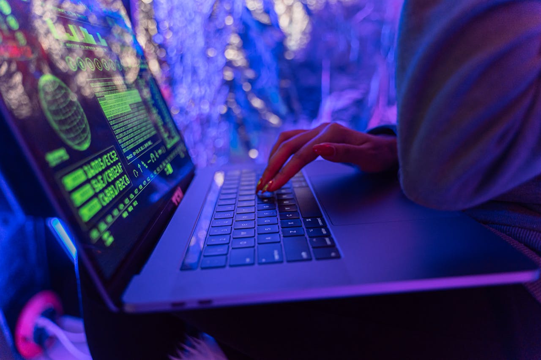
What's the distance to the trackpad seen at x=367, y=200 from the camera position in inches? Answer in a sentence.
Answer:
I'd estimate 12.9 inches.
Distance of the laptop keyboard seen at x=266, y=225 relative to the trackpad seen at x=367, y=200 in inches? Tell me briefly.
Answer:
Around 4.1 inches, point to point.
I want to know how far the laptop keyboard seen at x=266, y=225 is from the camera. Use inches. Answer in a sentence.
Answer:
I'd estimate 11.5 inches.
